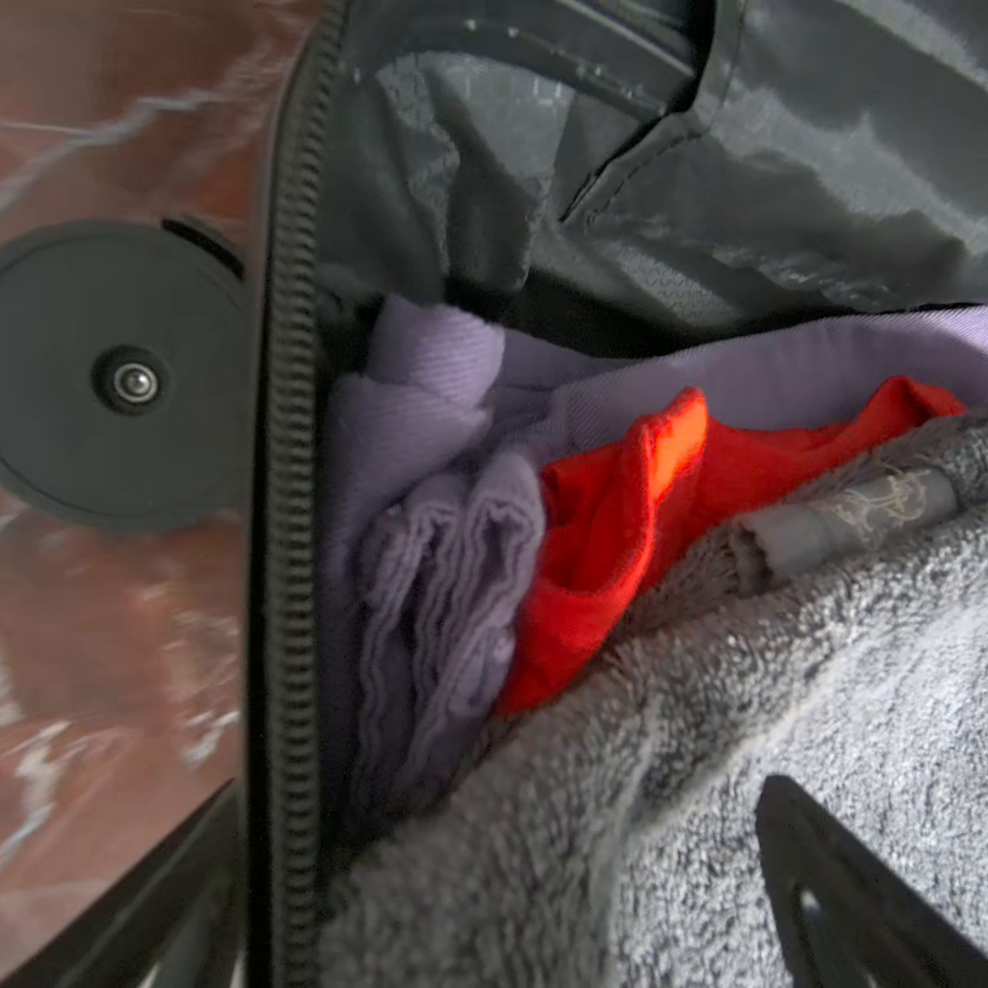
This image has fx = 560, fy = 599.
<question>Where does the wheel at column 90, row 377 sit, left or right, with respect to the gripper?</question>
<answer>Left</answer>
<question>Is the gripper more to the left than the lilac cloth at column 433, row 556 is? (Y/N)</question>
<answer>N</answer>
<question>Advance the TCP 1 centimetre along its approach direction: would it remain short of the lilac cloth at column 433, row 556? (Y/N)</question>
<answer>Y</answer>
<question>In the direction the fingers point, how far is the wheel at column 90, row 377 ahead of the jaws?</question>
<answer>About 5.2 centimetres</answer>
